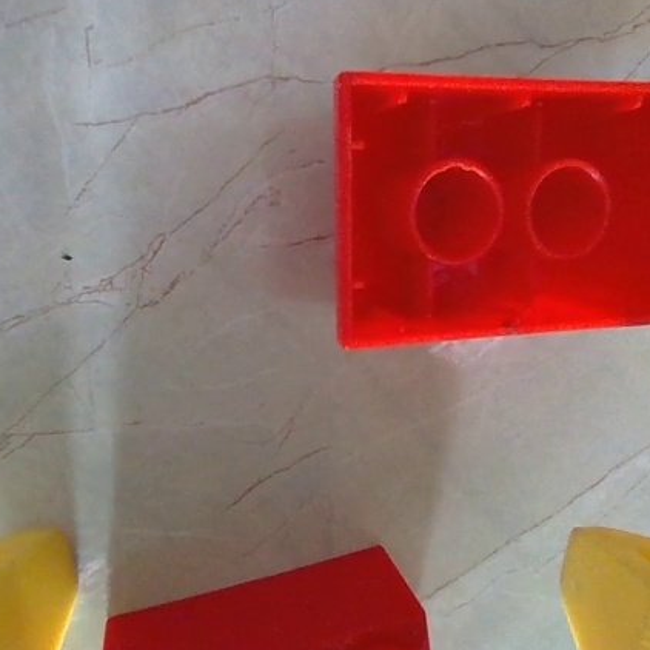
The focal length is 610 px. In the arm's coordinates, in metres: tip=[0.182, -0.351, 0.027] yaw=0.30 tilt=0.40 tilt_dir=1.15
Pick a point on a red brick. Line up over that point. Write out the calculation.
Red brick: at (267, 638)
Going straight down, the gripper lands at: (300, 531)
Offset right in the image ≈ -0.009 m
Offset up in the image ≈ -0.009 m
Image right, in the arm's axes = (cos(yaw), sin(yaw)) = (cos(0.30), sin(0.30)) = (0.955, 0.296)
Image up, in the arm's axes = (-sin(yaw), cos(yaw)) = (-0.296, 0.955)
Move = offset right * image right + offset up * image up = -0.009 * (0.955, 0.296) + (-0.009) * (-0.296, 0.955) = (-0.006, -0.011) m
New position = tip + move = (0.182, -0.351) + (-0.006, -0.011) = (0.176, -0.362) m
Length of the move = sqrt((-0.006)^2 + (-0.011)^2) = 0.013 m
Lined up before the move (within 0.02 m)? 0.013 < 0.02, so yes
